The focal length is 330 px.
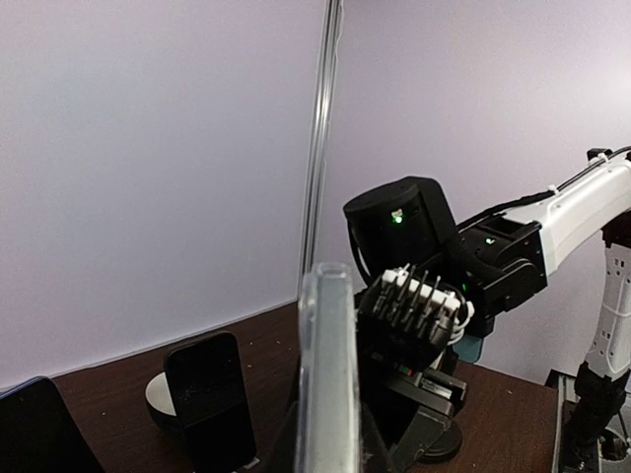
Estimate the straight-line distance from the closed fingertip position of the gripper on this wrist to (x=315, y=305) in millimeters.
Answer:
46

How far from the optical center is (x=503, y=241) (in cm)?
21.8

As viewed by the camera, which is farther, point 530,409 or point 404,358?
point 530,409

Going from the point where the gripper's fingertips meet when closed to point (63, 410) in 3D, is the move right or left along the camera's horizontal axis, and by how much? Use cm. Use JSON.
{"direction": "left", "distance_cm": 16.1}

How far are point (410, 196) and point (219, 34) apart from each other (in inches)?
24.76

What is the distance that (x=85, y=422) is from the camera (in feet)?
1.072

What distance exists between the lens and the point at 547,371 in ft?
1.944

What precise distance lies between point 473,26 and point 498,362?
777mm

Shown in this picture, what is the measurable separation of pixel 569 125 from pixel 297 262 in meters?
0.779

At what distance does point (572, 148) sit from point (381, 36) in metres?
0.540

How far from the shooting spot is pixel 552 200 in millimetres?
235

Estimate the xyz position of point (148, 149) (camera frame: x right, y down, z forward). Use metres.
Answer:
(-0.326, -0.181, 0.542)

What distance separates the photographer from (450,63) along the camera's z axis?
0.644 meters

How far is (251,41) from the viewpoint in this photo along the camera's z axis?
2.152 ft

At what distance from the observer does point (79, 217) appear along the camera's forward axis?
0.463m

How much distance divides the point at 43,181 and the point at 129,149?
16.9 centimetres

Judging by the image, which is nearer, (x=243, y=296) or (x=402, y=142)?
(x=402, y=142)

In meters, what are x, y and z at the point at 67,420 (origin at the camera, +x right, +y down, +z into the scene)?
(-0.159, 0.108, 0.143)

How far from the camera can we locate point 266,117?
75.2 centimetres

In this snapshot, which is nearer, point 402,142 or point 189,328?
point 189,328

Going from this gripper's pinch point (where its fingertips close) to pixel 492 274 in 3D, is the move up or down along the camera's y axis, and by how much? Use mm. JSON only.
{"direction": "up", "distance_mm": 34}

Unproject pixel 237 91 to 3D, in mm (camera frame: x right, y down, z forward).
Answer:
(-192, -346, 666)

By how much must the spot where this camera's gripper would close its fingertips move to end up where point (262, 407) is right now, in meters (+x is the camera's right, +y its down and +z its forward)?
(-0.089, 0.179, 0.341)

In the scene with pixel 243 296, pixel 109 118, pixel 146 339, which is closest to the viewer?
pixel 109 118

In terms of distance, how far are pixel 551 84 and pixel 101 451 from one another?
972 millimetres

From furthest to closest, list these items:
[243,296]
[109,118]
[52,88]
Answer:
[243,296] > [109,118] > [52,88]

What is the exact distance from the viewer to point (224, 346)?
263 millimetres
